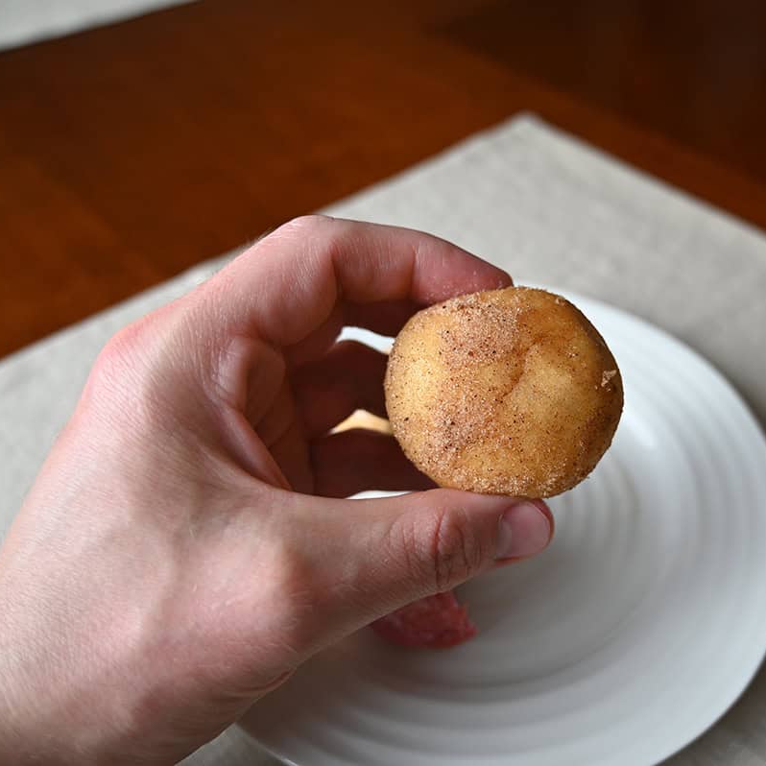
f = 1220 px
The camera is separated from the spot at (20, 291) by 14.0 inches.
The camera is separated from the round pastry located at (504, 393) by 9.3 inches.
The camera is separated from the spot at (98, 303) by 13.9 inches.
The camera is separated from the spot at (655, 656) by 10.1 inches.
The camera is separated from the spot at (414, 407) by 9.6 inches.
